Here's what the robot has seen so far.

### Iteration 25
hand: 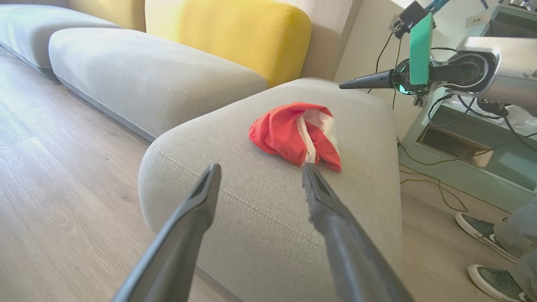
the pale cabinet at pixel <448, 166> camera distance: 116.2 cm
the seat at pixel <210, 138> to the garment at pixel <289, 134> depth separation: 6.4 cm
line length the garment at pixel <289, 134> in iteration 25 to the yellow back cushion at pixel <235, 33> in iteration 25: 96.7 cm
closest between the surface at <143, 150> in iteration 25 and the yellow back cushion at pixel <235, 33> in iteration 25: The surface at <143, 150> in iteration 25

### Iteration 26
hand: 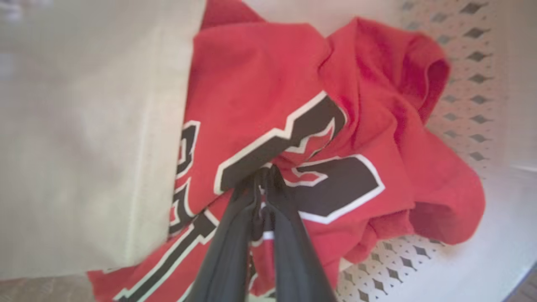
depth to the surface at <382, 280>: 13.6 cm
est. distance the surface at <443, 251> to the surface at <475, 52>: 12.4 cm
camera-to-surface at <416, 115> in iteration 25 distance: 124.2 cm

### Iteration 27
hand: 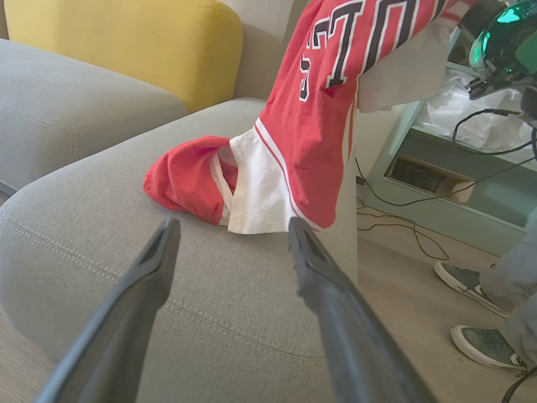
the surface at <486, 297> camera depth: 100.9 cm
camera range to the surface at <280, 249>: 38.6 cm
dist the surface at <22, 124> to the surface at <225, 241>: 60.7 cm
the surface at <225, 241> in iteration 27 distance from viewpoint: 36.7 cm

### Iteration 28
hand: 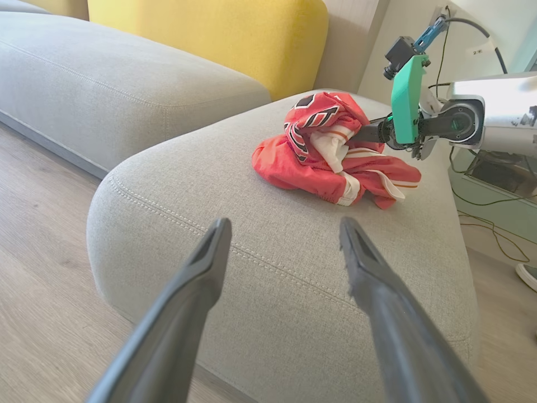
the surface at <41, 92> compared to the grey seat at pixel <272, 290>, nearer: The grey seat at pixel <272, 290>
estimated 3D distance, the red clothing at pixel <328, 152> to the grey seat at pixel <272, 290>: 17.6 cm
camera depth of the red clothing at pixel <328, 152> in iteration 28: 33.4 cm

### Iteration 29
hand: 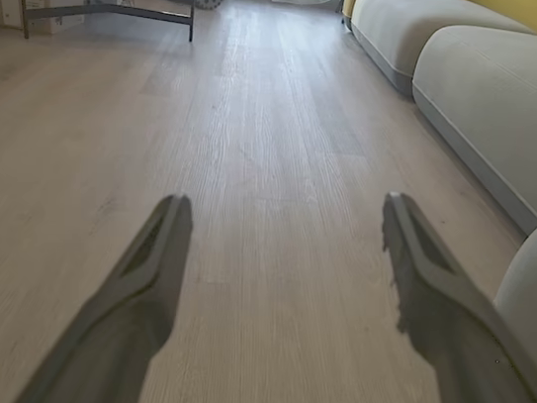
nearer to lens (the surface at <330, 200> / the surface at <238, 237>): The surface at <238, 237>
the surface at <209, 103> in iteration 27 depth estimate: 108.3 cm
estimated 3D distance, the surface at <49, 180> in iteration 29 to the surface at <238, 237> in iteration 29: 45.9 cm
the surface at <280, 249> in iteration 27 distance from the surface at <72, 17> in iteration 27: 133.3 cm
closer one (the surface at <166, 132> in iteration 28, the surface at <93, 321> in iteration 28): The surface at <93, 321> in iteration 28
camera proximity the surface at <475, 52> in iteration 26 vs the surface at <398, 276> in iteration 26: The surface at <475, 52> in iteration 26
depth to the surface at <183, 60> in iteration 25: 87.1 cm
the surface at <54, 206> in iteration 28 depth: 76.5 cm
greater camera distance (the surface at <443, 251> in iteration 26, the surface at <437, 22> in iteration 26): The surface at <443, 251> in iteration 26
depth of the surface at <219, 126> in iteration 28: 53.1 cm
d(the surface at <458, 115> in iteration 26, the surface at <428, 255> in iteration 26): 9.4 cm
